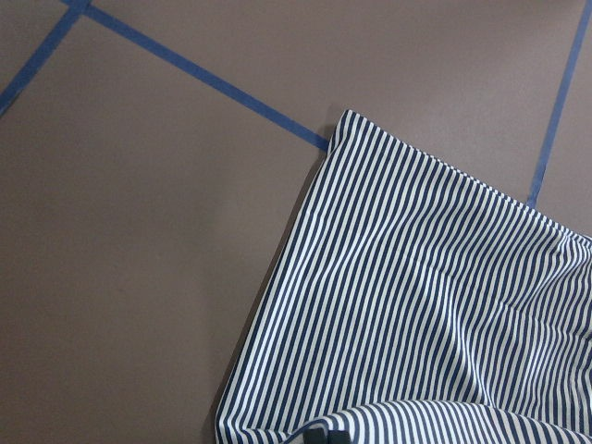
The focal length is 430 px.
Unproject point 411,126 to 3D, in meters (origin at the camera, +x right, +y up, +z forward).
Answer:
(0.098, 0.084, 0.368)

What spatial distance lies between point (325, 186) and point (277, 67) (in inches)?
4.19

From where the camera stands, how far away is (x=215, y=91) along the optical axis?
333 mm

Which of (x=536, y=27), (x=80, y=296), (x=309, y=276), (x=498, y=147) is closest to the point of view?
(x=80, y=296)

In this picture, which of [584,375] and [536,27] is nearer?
[584,375]

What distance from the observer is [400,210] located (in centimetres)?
34.1

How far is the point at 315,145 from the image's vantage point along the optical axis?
34.3cm

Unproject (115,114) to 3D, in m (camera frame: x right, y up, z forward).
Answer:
(-0.131, 0.080, 0.311)

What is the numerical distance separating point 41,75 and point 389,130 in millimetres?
267

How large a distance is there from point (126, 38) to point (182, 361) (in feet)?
0.789

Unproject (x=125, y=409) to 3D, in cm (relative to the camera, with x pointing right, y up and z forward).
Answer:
(-11.0, -11.8, 27.5)

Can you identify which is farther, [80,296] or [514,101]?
[514,101]

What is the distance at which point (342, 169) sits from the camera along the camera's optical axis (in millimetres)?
338

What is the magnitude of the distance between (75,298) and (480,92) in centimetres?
37.3

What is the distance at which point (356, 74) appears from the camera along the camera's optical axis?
0.366 metres

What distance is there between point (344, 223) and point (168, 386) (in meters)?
0.168

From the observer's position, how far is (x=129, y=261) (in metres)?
0.294

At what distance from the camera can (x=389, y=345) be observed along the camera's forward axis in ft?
1.061

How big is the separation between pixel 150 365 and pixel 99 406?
0.038m

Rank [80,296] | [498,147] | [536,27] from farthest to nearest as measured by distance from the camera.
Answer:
1. [536,27]
2. [498,147]
3. [80,296]

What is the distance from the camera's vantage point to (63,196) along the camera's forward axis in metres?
0.292

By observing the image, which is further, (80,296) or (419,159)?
(419,159)

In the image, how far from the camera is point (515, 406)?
1.099ft
